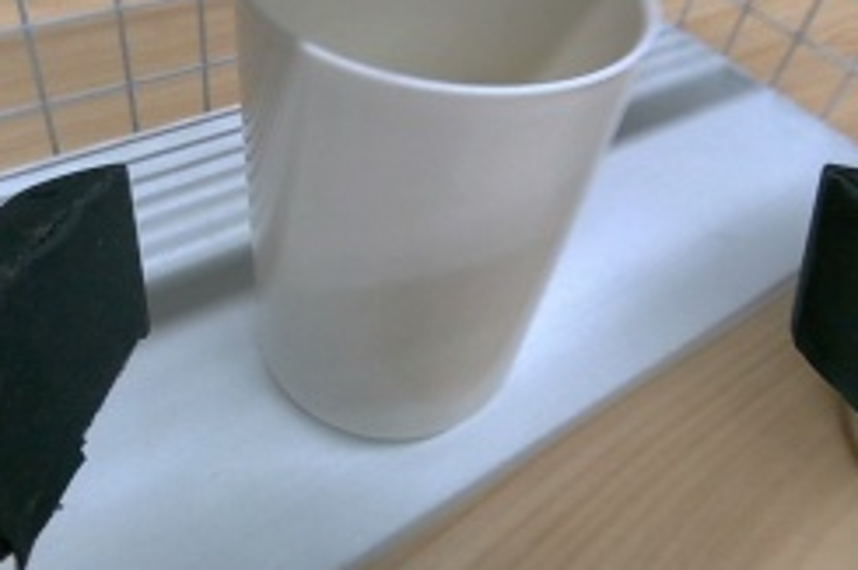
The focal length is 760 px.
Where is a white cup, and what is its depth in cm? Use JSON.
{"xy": [429, 169], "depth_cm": 11.1}
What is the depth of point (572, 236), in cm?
23.6
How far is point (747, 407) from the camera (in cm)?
21.7
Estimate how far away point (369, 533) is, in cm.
16.1
